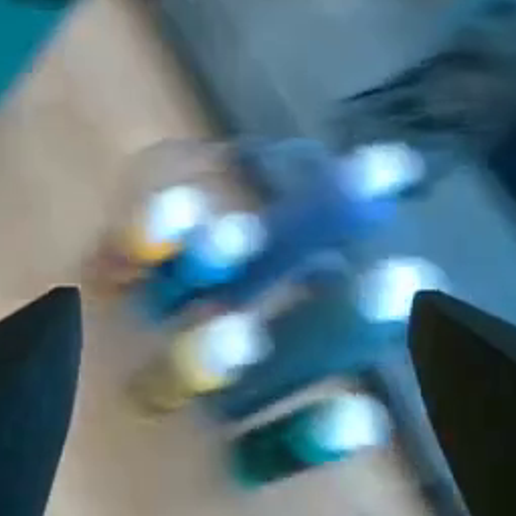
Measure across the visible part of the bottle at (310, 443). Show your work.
True span ~ 3.1 cm
Opposite edges: (299, 412), (319, 465)
Span in the image = sqrt((319 - 299)**2 + (465 - 412)**2) = 57 px
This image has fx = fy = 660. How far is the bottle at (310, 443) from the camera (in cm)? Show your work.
Distance = focal length * true span / span in the image = 660 * 3.1 / 57 = 35.9 cm
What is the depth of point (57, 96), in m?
0.502
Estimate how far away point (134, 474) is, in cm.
37.9
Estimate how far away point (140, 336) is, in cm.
42.8
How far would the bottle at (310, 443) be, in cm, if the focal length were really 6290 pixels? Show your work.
Distance = focal length * true span / span in the image = 6290 * 3.1 / 57 = 342.1 cm
